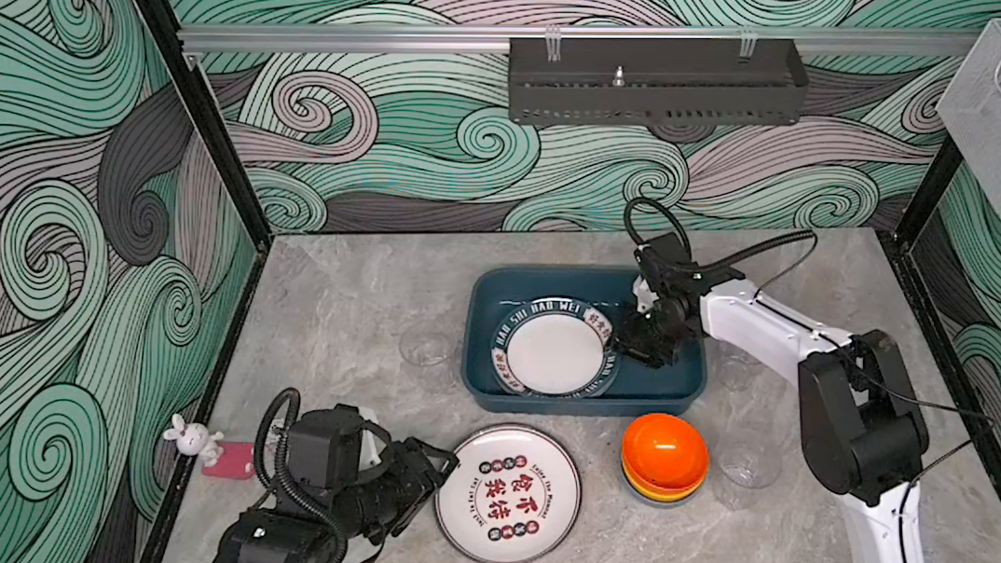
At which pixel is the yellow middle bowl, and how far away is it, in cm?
(645, 491), 86.7 cm
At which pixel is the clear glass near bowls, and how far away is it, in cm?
(747, 468), 93.9 cm
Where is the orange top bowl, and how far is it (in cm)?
(663, 452), 91.7 cm
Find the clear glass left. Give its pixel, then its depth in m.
(422, 343), 1.048 m
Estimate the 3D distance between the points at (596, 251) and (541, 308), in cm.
19.4
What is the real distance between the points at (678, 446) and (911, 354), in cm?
46.3
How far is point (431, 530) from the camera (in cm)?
88.0
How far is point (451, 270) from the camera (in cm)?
119.8
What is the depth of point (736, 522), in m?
0.903
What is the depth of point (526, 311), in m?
1.091
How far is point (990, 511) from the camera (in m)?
0.911
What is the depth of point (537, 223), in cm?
127.3
